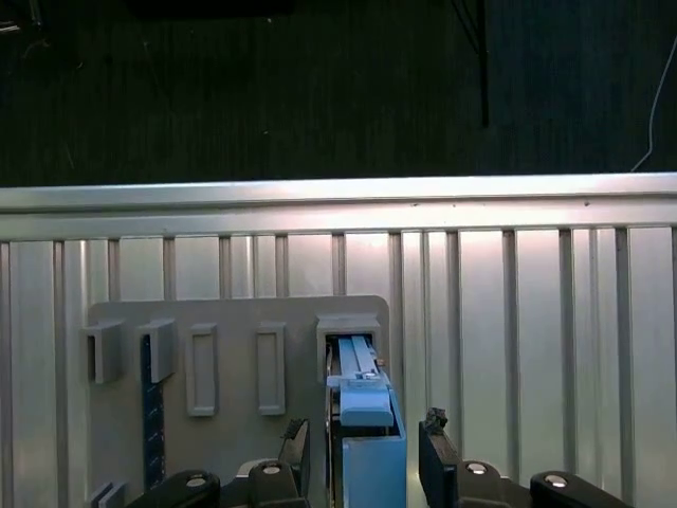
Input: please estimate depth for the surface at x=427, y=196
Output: 291mm
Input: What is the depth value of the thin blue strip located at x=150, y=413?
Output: 266mm
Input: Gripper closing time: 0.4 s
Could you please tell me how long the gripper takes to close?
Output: The gripper takes 0.4 s to close.
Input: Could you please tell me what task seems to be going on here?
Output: The gripper seems to be inserting a part into a slotted holder or removing one from it.
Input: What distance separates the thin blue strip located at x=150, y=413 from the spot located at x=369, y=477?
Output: 188mm
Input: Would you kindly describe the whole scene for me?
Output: A silver metal surface with long parallel grooves fills the lower part of the view, with a dark area beyond it. A grey plate with several raised slots lies on the surface, holding a light blue part and a dark blue strip. Two black gripper fingers reach in from the bottom edge.
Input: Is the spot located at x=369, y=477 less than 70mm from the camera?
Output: No
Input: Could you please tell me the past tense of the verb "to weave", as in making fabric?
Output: The past tense of "to weave" is "wove".
